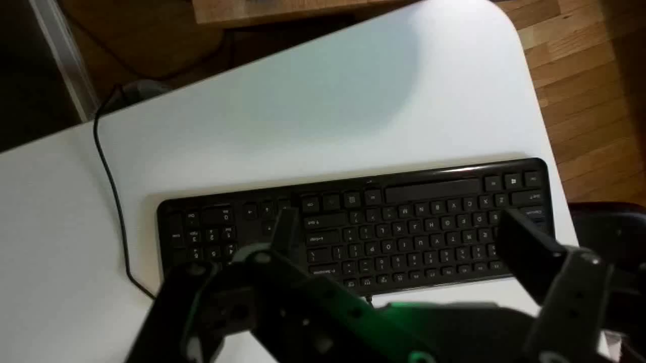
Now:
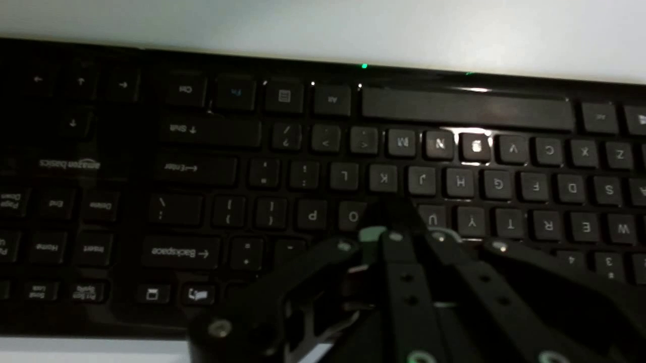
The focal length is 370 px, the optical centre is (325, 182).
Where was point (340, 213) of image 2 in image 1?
[382, 246]
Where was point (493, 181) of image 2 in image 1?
[445, 222]
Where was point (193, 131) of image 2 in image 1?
[317, 222]
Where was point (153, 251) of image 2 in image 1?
[314, 273]
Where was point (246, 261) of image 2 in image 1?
[349, 271]
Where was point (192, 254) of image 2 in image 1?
[328, 271]
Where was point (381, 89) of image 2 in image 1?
[393, 188]
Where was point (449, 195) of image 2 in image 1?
[427, 231]
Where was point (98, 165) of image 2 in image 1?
hidden
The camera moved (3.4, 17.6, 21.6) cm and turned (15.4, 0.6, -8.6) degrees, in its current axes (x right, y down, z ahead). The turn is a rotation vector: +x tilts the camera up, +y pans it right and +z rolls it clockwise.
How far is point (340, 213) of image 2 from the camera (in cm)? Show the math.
Match in image 1: (382, 246)
Lens distortion: small
With the camera's turn undone = (382, 246) rotated by (-15.4, -0.6, 8.6) degrees = (364, 364)
Disparity in y = 364 − 213 = 151 px
Pixels from centre = 364 − 182 = 182 px
Depth = (focal length × move down − pixels from centre × move ahead) ÷ disparity = (370 × 17.6 − 182 × 21.6) ÷ 151 = (6512 − 3931.2) ÷ 151 = 2580.8 ÷ 151 = 17.1 cm
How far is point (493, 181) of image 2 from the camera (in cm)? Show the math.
Match in image 1: (445, 222)
Lens distortion: small
With the camera's turn undone = (445, 222) rotated by (-15.4, -0.6, 8.6) degrees = (434, 347)
Disparity in y = 347 − 181 = 166 px
Pixels from centre = 347 − 182 = 165 px
Depth = (focal length × move down − pixels from centre × move ahead) ÷ disparity = (370 × 17.6 − 165 × 21.6) ÷ 166 = (6512 − 3564) ÷ 166 = 2948 ÷ 166 = 17.8 cm
